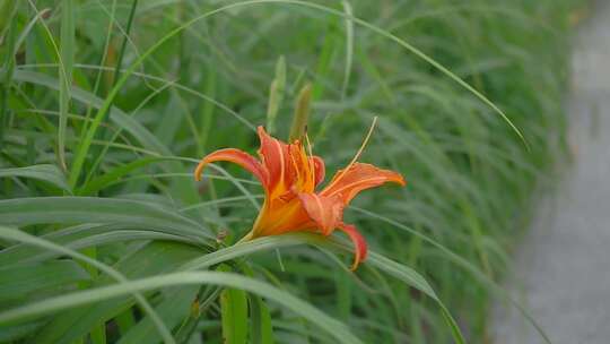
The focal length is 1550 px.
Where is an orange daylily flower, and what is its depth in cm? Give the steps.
Position in the image: (301, 192)
Edges: (203, 158), (404, 183)
Span in pixels = √((404 - 203)² + (183 - 158)²) = 203 px
Physical span ≈ 11.0 cm
Depth = focal length · physical span / span in pixels = 1550 · 11.0 / 203 = 84.0 cm
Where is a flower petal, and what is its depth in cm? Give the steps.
Position in the image: (359, 180)
Edges: (322, 190), (398, 173)
Span in pixels = √((398 - 322)² + (190 - 173)²) = 78 px
Physical span ≈ 4.3 cm
Depth = focal length · physical span / span in pixels = 1550 · 4.3 / 78 = 85.4 cm
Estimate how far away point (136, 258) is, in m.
0.847
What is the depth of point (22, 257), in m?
0.820
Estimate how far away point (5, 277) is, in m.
0.825
